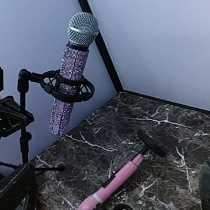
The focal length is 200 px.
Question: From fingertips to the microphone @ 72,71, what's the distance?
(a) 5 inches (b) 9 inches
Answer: (b)

